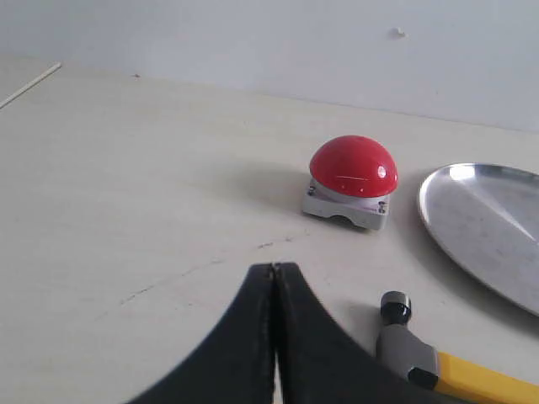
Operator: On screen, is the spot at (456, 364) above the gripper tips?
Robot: Nope.
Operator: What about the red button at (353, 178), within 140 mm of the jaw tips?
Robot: Nope
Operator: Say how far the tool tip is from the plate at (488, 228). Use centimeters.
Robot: Close to 41.2 cm.
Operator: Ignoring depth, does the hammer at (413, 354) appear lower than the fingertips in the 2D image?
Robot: Yep.
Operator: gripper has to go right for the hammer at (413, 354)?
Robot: Yep
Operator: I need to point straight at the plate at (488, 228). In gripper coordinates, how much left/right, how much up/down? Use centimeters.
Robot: Aligning the claw with the plate at (488, 228) in the gripper's own frame takes 23.8 cm to the right and 13.3 cm down.
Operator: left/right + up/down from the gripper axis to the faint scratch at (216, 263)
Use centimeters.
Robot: The sideways and vertical offset from the gripper's axis to the faint scratch at (216, 263) is 4.7 cm to the left and 12.1 cm down.
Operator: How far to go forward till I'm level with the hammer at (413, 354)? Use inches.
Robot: Looks like 4.7 in.
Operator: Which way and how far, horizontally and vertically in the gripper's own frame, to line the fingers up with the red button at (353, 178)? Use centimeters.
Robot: In the gripper's own frame, pointing the fingers straight at the red button at (353, 178) calls for a shift of 8.2 cm to the right and 6.7 cm down.
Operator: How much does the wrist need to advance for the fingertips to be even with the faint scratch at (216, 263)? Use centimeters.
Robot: 21.5 cm or so.
